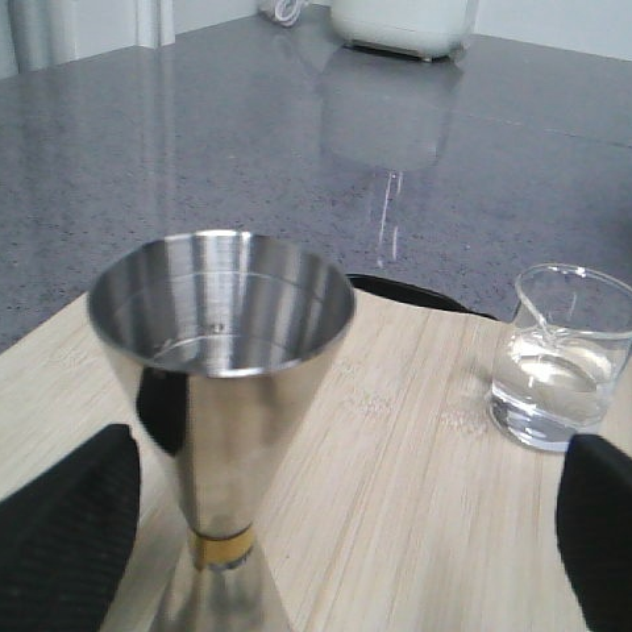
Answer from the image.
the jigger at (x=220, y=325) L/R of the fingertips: left
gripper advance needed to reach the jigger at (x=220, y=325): 34 millimetres
